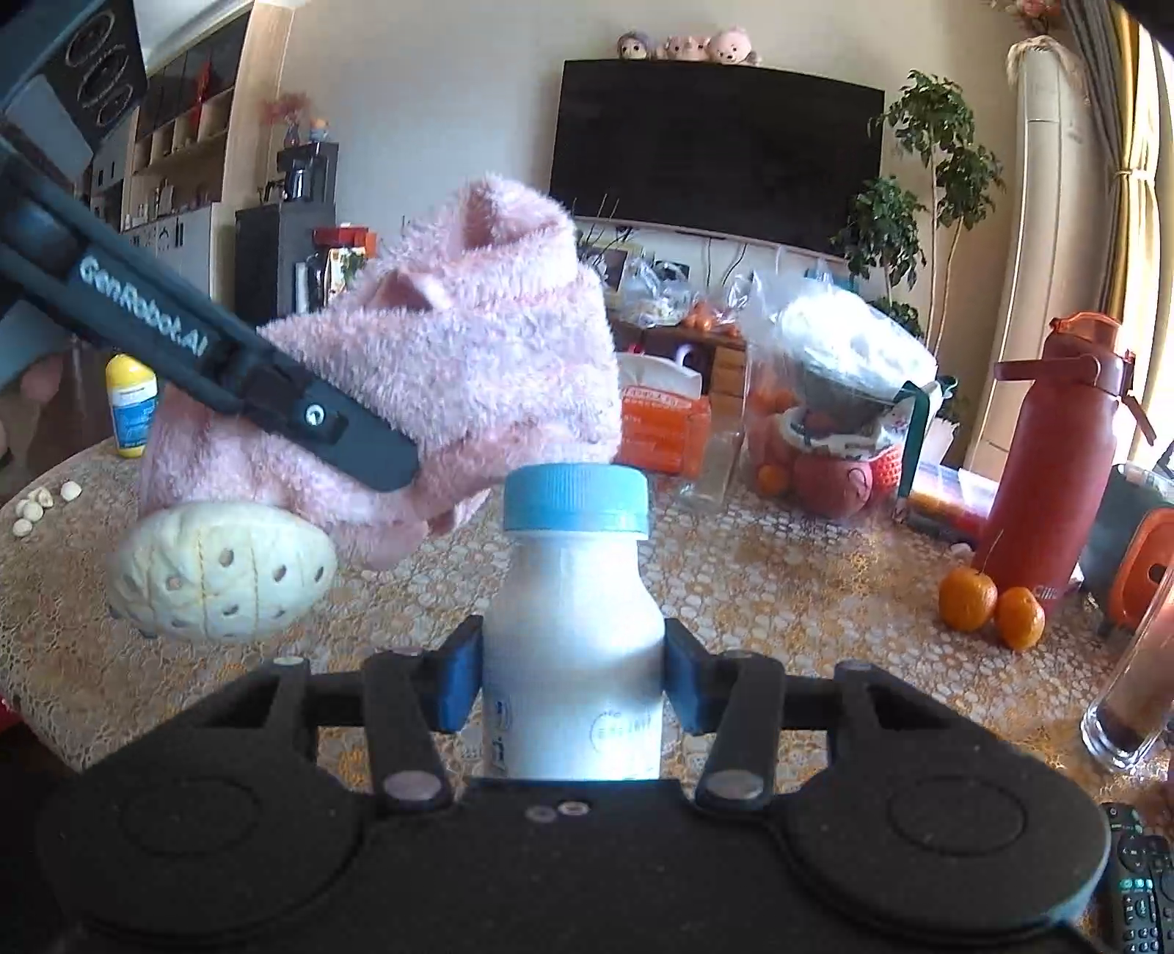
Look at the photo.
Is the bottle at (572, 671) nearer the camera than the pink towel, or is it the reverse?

The bottle.

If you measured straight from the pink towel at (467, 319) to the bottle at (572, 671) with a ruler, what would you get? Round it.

About 9 cm.

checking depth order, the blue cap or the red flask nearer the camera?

The blue cap.

